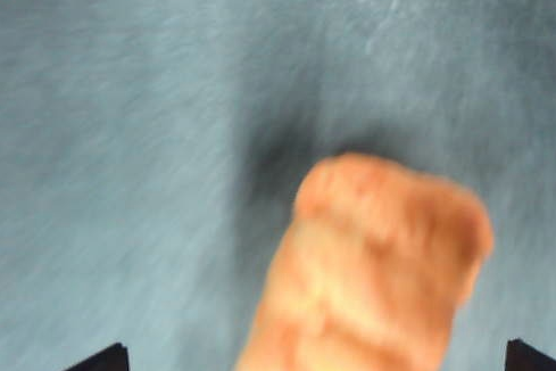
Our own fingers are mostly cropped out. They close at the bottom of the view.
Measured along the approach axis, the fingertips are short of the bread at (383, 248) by 0.011 metres.
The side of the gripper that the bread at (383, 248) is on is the right.
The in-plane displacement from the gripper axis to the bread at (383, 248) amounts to 0.016 metres right and 0.024 metres up.
